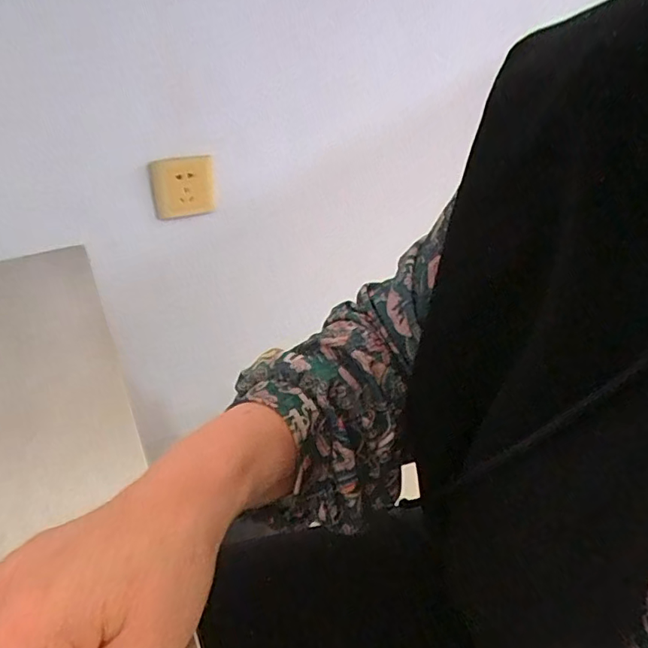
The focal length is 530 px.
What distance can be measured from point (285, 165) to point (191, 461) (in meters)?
0.665

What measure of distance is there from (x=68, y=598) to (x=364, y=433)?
0.175m

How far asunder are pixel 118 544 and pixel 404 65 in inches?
33.50

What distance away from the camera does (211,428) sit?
0.853 ft

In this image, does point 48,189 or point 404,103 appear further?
point 404,103

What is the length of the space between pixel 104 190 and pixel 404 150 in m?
0.560

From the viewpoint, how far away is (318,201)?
946mm

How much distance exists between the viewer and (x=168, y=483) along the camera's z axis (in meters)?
0.223

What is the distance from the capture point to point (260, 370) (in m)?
0.314

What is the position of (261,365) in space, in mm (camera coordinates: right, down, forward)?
(-37, 25, 314)

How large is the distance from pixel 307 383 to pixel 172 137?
0.501 meters

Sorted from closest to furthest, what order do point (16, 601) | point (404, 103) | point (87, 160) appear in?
point (16, 601) → point (87, 160) → point (404, 103)

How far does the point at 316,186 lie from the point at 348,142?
0.299 feet

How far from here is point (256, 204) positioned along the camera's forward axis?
0.851 metres

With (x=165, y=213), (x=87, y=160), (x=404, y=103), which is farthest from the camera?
(x=404, y=103)

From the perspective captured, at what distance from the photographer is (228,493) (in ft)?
0.762

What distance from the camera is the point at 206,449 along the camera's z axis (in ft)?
0.800

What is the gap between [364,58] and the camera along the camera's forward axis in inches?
31.17

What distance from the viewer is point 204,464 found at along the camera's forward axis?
0.236 m

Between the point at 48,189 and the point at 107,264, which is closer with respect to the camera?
the point at 48,189

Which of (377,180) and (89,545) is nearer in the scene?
(89,545)

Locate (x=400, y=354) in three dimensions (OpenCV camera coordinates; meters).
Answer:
(0.050, 0.020, 0.345)

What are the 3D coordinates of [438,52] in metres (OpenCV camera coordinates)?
(0.189, -0.449, 0.875)
